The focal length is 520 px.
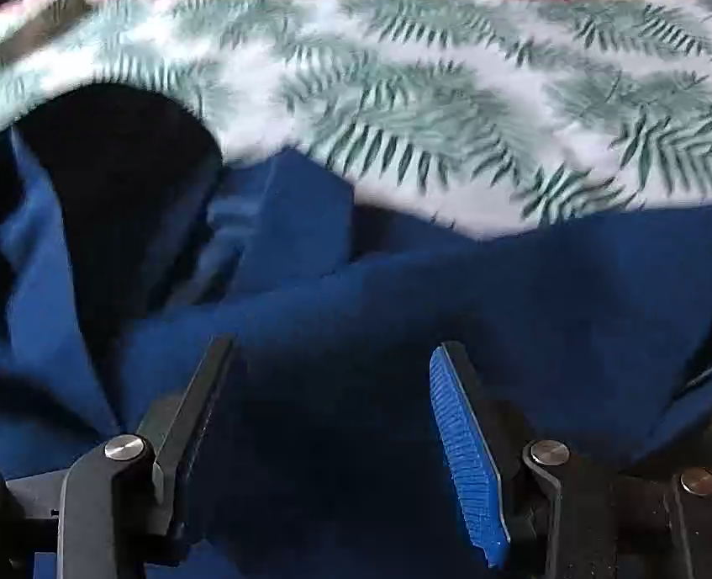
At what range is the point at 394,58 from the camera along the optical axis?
0.389 metres

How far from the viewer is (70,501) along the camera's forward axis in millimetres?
63

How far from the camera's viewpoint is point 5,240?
7.70 inches

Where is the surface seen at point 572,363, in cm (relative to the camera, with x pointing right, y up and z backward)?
(7.0, -2.6, -15.7)

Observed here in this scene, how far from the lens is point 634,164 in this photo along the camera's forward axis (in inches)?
10.74

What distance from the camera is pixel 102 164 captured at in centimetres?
23.8

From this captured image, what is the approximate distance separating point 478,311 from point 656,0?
50.9cm

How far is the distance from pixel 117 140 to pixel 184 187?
47mm

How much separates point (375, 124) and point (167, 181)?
0.137m

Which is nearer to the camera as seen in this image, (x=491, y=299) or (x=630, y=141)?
(x=491, y=299)

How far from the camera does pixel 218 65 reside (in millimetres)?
397

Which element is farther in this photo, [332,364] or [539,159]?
[539,159]

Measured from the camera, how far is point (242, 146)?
0.307 meters

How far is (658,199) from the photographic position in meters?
0.252

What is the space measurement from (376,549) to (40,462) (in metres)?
0.110

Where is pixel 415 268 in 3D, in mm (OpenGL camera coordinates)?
(20, 7, -172)

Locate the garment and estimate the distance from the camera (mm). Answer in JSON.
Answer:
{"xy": [434, 291], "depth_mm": 168}

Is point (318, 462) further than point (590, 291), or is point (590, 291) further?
point (590, 291)
